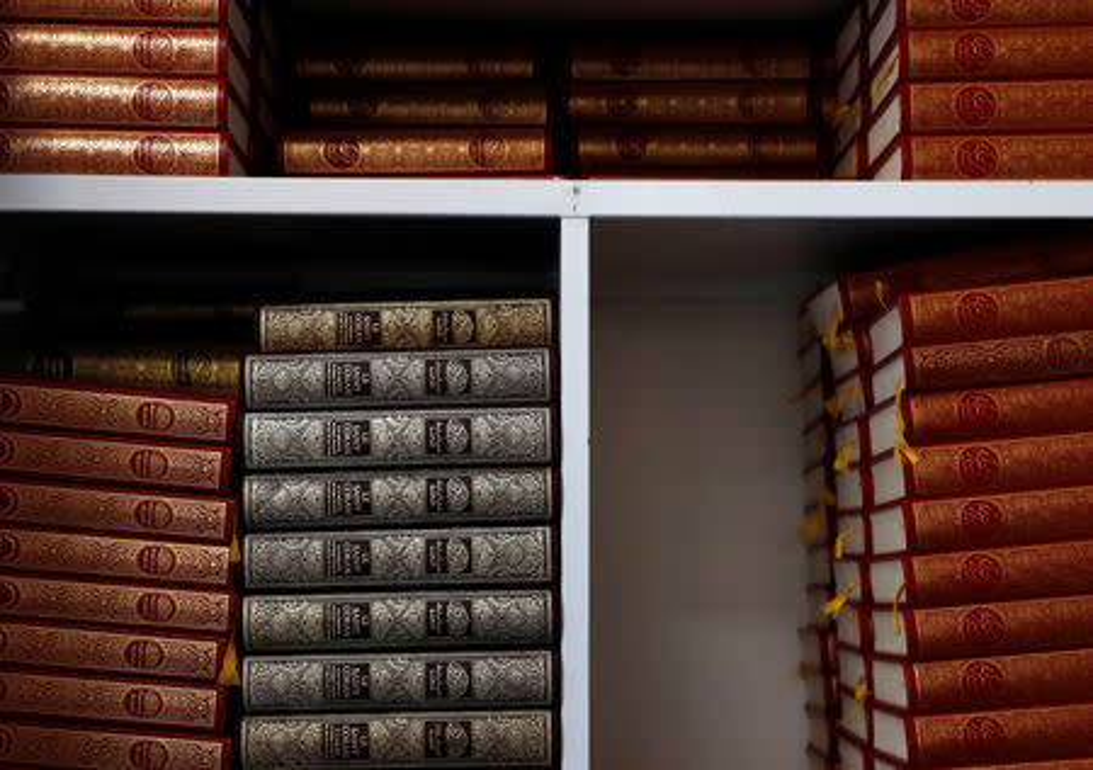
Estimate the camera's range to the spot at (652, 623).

1.67 meters, roughly.

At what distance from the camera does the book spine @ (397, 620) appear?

1.37 meters, roughly.

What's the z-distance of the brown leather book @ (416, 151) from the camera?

I'd estimate 1.46 meters.

